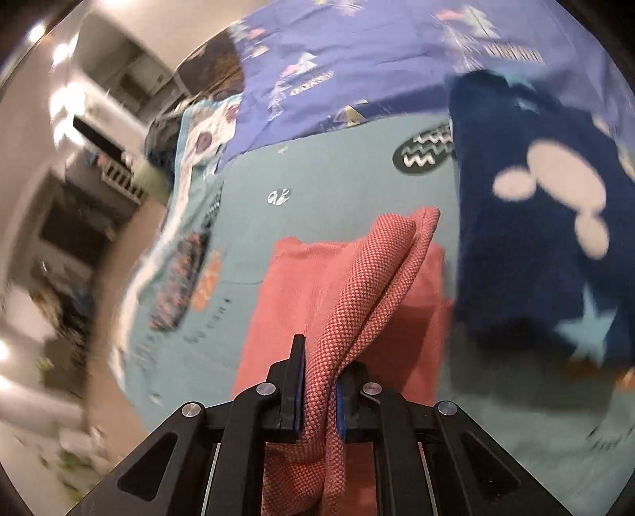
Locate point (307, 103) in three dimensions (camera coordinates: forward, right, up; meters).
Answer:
(0.565, -0.034, 0.498)

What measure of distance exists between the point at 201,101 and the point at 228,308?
111.9 cm

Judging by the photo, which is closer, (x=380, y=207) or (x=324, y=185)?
(x=380, y=207)

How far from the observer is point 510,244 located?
0.377 feet

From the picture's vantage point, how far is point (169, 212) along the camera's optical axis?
94.0 cm

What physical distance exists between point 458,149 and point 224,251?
38.7cm

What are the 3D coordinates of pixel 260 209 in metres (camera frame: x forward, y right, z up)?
(0.388, -0.099, 0.116)

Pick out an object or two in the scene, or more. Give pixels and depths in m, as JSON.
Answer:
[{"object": "teal bedspread", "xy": [337, 175], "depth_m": 0.327}]

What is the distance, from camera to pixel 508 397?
137 millimetres

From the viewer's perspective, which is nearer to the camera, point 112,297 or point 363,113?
point 363,113

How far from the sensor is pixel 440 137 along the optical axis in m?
0.269

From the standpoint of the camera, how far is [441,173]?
24.8cm

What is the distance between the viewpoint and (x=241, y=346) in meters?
0.281

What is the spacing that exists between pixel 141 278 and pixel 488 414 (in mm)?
1053

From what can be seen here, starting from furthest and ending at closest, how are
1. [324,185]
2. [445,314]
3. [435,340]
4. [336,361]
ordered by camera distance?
[324,185] → [445,314] → [435,340] → [336,361]

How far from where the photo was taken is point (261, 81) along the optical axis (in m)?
0.731

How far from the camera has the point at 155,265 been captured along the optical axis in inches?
30.81

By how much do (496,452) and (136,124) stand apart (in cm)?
327.7
